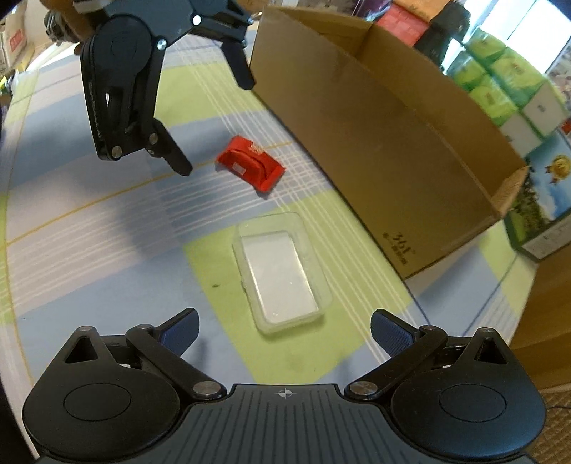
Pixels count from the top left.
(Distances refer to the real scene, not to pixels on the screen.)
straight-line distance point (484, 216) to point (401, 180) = 77 mm
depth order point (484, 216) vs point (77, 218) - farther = point (77, 218)
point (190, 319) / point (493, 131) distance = 403 mm
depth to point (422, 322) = 239 mm
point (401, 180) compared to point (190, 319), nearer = point (190, 319)
